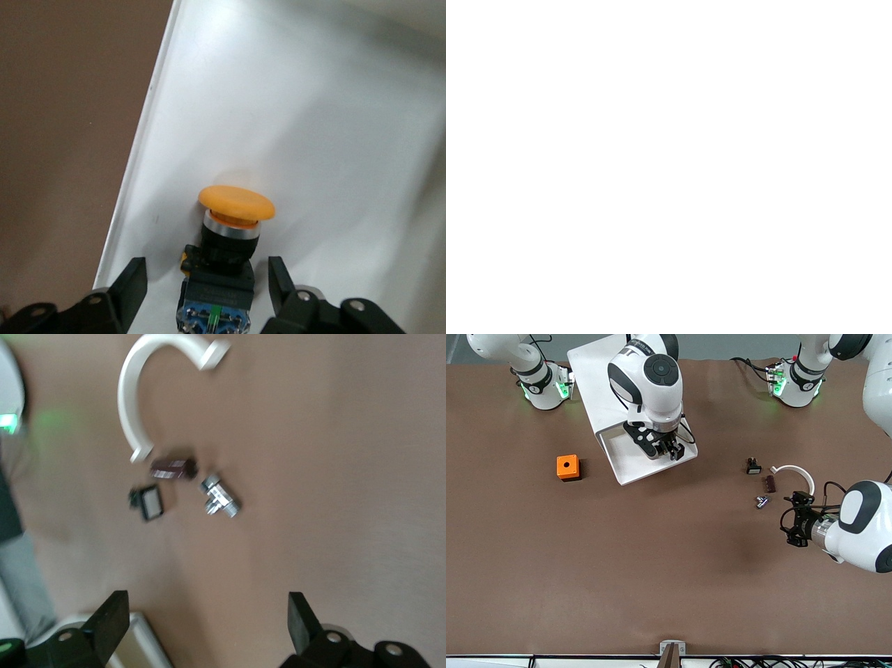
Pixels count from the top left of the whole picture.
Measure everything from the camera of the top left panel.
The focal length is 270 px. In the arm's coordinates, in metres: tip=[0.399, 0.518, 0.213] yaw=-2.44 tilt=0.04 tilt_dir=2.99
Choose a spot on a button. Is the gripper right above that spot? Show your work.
Button: pixel (226, 261)
Spot straight below the gripper: (206, 265)
Gap right in the image ≈ 0.010 m
Gap up in the image ≈ 0.020 m
Image right, in the arm's axes = (cos(yaw), sin(yaw)) = (cos(-2.44), sin(-2.44)) = (-0.764, -0.645)
Image up, in the arm's axes = (-sin(yaw), cos(yaw)) = (0.645, -0.764)
Move = gap right * image right + gap up * image up = 0.010 * (-0.764, -0.645) + 0.020 * (0.645, -0.764) = (0.005, -0.022) m
Goal = tip + move = (0.399, 0.518) + (0.005, -0.022) = (0.404, 0.496) m
Distance to move = sqrt(0.005^2 + (-0.022)^2) = 0.023 m
Lined up (within 0.02 m)? 0.023 >= 0.02, so no
